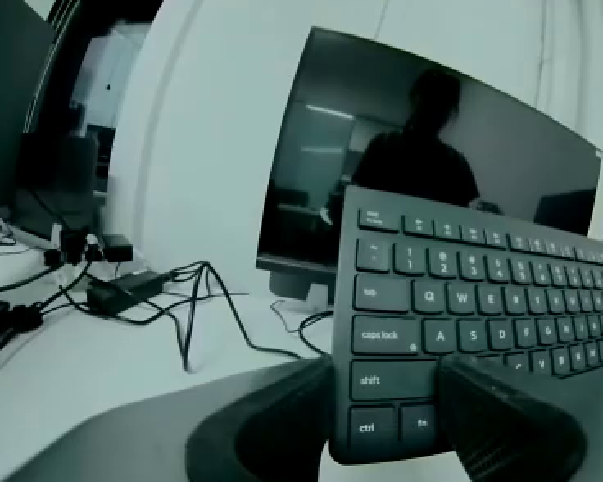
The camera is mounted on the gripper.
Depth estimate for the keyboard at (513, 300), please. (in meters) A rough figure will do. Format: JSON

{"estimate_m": 0.09}

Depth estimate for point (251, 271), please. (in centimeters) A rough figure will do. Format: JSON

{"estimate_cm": 58}

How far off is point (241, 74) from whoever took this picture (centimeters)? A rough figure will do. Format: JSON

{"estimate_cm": 53}

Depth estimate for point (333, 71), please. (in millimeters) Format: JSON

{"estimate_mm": 312}

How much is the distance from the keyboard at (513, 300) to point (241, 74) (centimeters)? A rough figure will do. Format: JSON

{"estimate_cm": 65}

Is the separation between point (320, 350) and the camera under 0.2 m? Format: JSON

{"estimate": false}

